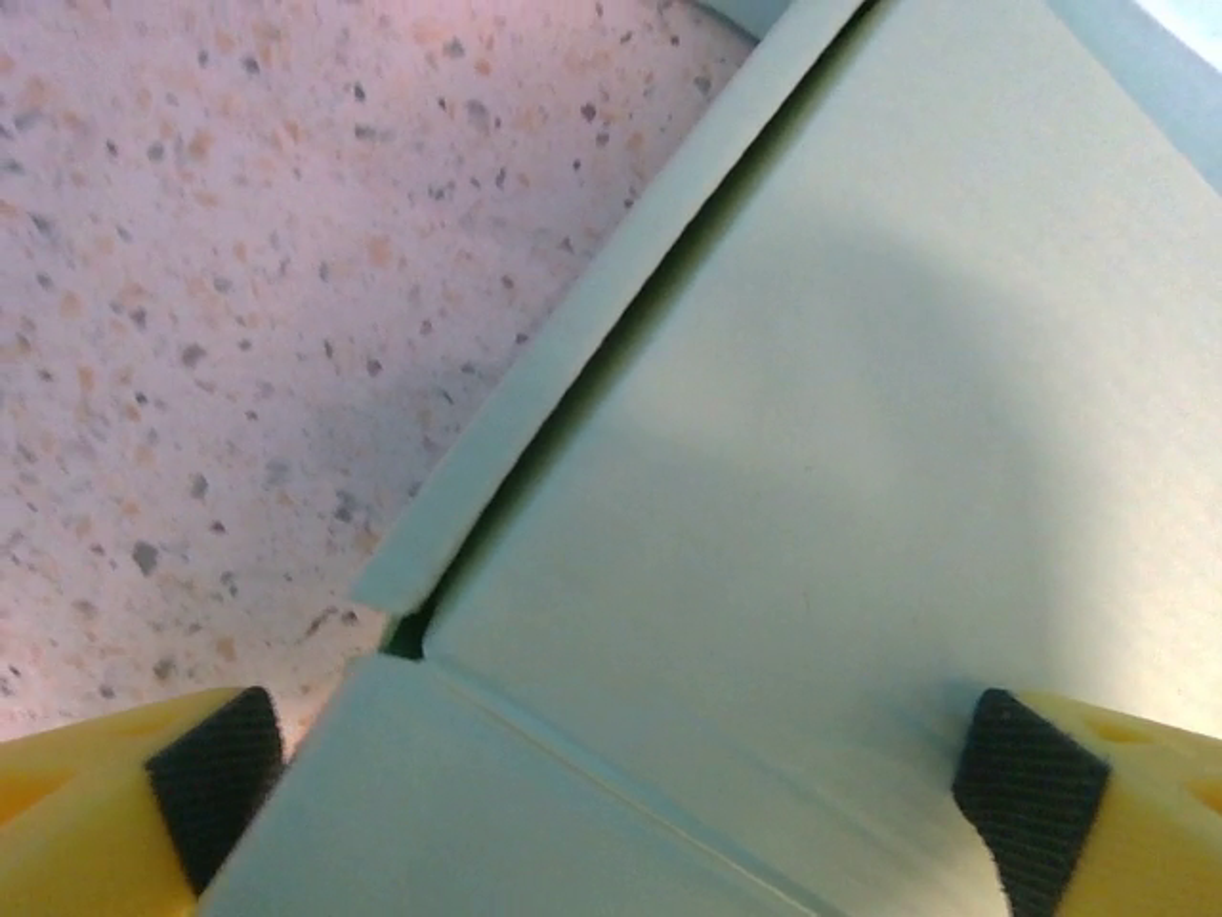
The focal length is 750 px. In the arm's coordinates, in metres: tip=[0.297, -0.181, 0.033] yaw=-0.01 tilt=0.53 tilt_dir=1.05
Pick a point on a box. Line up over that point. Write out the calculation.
Box: pixel (762, 440)
Spot straight below the gripper: (621, 730)
Offset right in the image ≈ 0.017 m
Offset up in the image ≈ 0.036 m
Image right, in the arm's axes = (cos(yaw), sin(yaw)) = (cos(-0.01), sin(-0.01)) = (1.000, -0.010)
Image up, in the arm's axes = (-sin(yaw), cos(yaw)) = (0.010, 1.000)
Move = offset right · image right + offset up · image up = 0.017 · (1.000, -0.010) + 0.036 · (0.010, 1.000) = (0.017, 0.036) m
New position = tip + move = (0.297, -0.181) + (0.017, 0.036) = (0.314, -0.145) m
Length of the move = √(0.017² + 0.036²) = 0.040 m
Lined up to begin with (within 0.02 m)? 0.040 ≥ 0.02, so no
